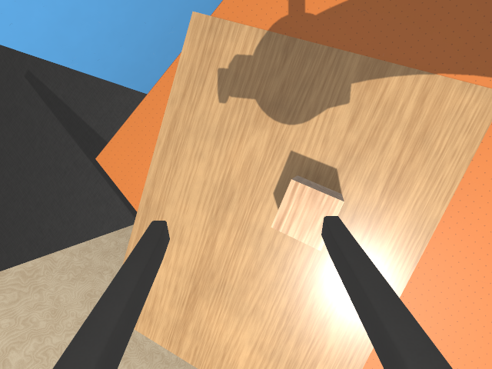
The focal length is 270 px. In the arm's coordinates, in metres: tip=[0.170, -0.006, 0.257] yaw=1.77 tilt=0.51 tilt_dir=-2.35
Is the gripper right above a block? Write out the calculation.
Block: at (307, 211)
Where the gripper would land: (290, 189)
Offset right in the picture ≈ 0.023 m
Offset up in the picture ≈ -0.014 m
Picture right, in the arm's axes = (cos(yaw), sin(yaw)) = (cos(1.77), sin(1.77)) = (-0.198, 0.980)
Picture up, in the arm's axes = (-sin(yaw), cos(yaw)) = (-0.980, -0.198)
Move = offset right * picture right + offset up * picture up = 0.023 * (-0.198, 0.980) + (-0.014) * (-0.980, -0.198) = (0.009, 0.025) m
Goal = tip + move = (0.170, -0.006) + (0.009, 0.025) = (0.179, 0.019) m
Length of the move = sqrt(0.009^2 + 0.025^2) = 0.027 m
Lined up (within 0.02 m)? 0.027 >= 0.02, so no
